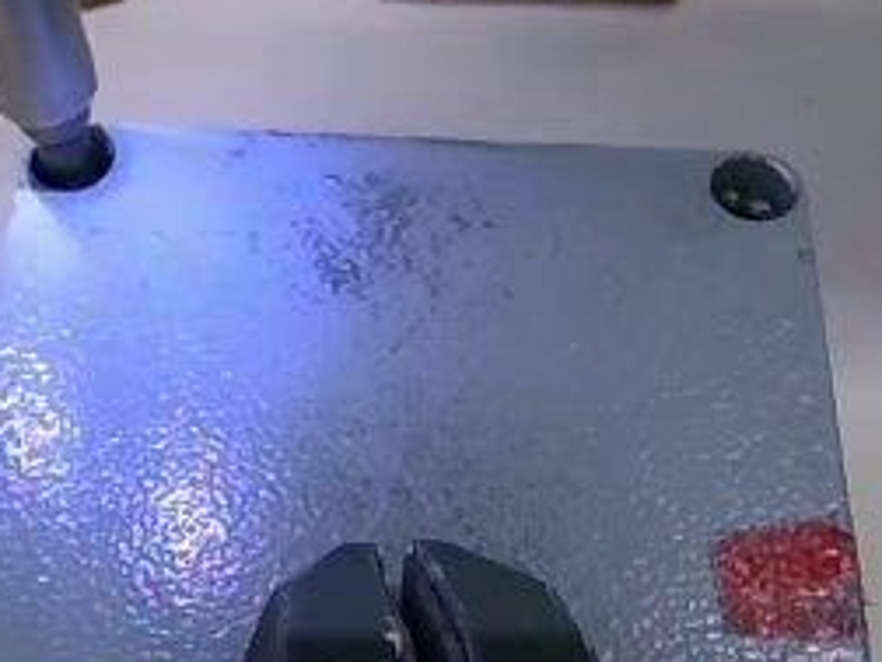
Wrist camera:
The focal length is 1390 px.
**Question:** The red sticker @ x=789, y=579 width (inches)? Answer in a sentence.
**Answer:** The span of the red sticker @ x=789, y=579 from edge to edge is 0.4 inches.

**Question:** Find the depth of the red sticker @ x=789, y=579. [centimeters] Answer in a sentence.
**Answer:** From the viewpoint of this photo, the red sticker @ x=789, y=579 is 10.4 centimeters away.

